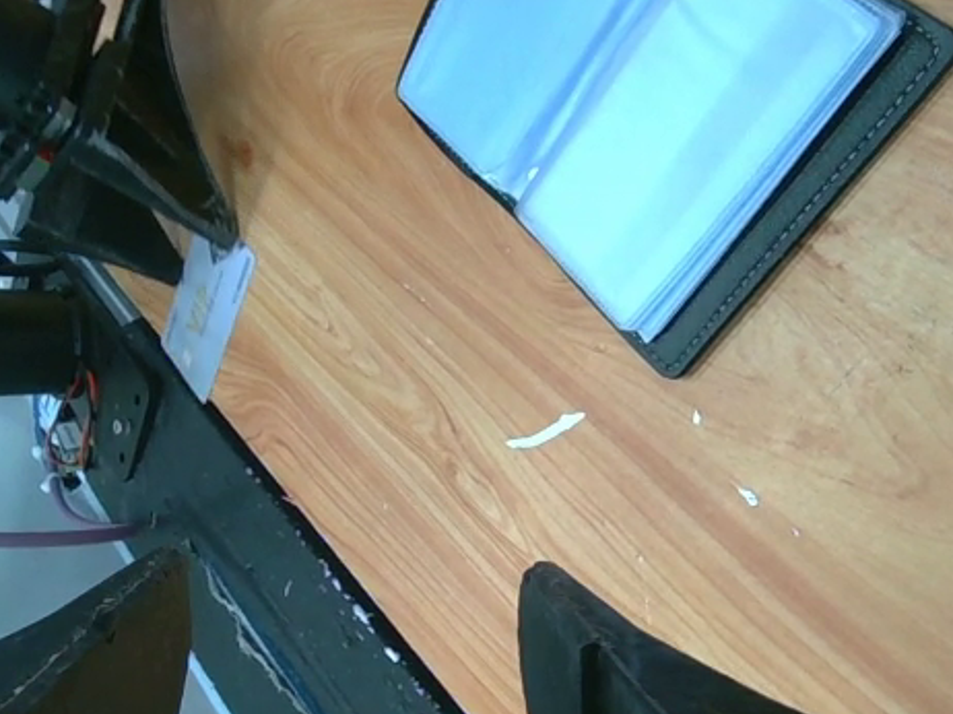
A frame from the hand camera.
- Relative to the black cover located at (921, 56), is the gripper on the right or the left in this photo?
(1) left
(2) right
- 1
- left or right: gripper position relative to the thin whitish credit card in the image?
(1) right
(2) left
- 1
- The black cover located at (921, 56) is fixed in place. Closer to the camera or farther from it: which way does the thin whitish credit card have to go to reach it?
(1) closer
(2) farther
- 1
